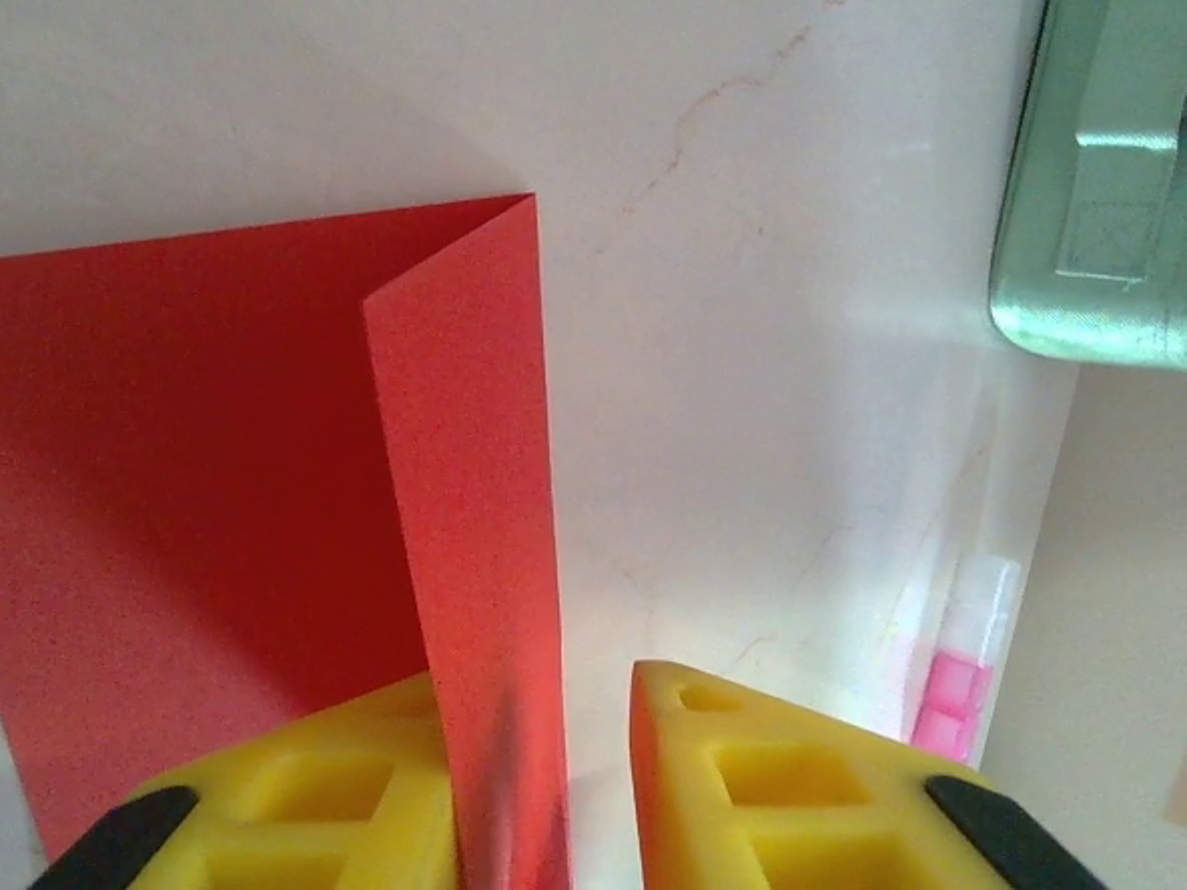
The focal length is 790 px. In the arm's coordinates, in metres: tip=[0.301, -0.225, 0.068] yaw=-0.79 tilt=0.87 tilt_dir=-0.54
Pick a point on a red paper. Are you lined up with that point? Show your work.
Red paper: at (147, 423)
Where the gripper would land if it went straight down: (331, 582)
Offset right in the image ≈ -0.023 m
Offset up in the image ≈ 0.030 m
Image right, in the arm's axes = (cos(yaw), sin(yaw)) = (cos(-0.79), sin(-0.79)) = (0.704, -0.710)
Image up, in the arm's axes = (-sin(yaw), cos(yaw)) = (0.710, 0.704)
Move = offset right * image right + offset up * image up = -0.023 * (0.704, -0.710) + 0.030 * (0.710, 0.704) = (0.005, 0.037) m
New position = tip + move = (0.301, -0.225) + (0.005, 0.037) = (0.306, -0.188) m
Length of the move = sqrt(0.005^2 + 0.037^2) = 0.037 m
Lined up (within 0.02 m)? 0.037 >= 0.02, so no
